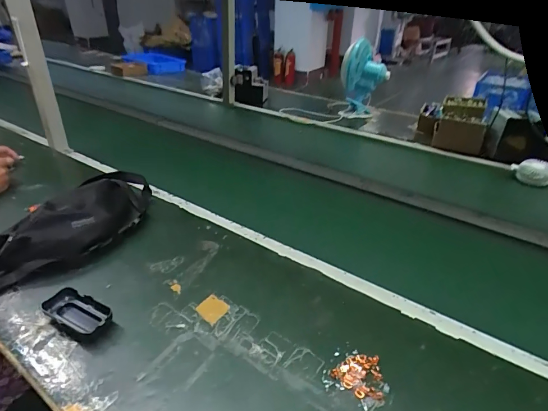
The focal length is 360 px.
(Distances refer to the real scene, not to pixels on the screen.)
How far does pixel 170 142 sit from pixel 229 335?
847 mm

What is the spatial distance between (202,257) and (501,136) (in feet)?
3.223

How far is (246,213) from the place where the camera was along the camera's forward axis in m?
1.351

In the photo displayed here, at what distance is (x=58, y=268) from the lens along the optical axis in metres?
0.624

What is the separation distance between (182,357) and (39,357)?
196 mm

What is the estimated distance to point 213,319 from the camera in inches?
22.20

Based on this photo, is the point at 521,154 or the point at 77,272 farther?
the point at 521,154

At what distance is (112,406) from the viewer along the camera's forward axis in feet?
1.476

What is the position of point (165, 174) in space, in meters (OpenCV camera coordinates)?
(-0.389, -0.112, 1.299)

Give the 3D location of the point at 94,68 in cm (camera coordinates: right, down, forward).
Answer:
(-74.4, -56.7, 149.0)

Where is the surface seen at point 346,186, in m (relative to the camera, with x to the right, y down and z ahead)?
(0.213, -0.056, 1.065)

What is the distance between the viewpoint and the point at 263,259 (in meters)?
0.676

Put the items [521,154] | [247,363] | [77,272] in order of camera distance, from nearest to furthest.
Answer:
[247,363], [77,272], [521,154]

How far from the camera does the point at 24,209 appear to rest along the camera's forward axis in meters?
0.747

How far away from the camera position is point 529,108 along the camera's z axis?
3.418 feet

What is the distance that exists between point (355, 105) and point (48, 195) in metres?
1.197

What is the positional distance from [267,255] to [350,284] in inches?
6.43

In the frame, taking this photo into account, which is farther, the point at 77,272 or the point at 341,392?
the point at 77,272

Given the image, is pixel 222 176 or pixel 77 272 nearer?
pixel 77 272

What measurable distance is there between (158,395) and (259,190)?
828 millimetres

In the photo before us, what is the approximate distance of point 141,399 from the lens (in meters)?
0.460

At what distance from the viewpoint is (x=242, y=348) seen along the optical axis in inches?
20.65

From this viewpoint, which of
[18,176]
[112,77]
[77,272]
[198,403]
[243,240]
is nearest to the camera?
[198,403]
